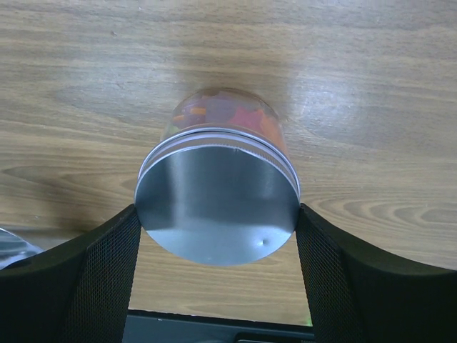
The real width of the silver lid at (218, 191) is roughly 8 cm.
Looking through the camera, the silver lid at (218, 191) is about 13 cm away.
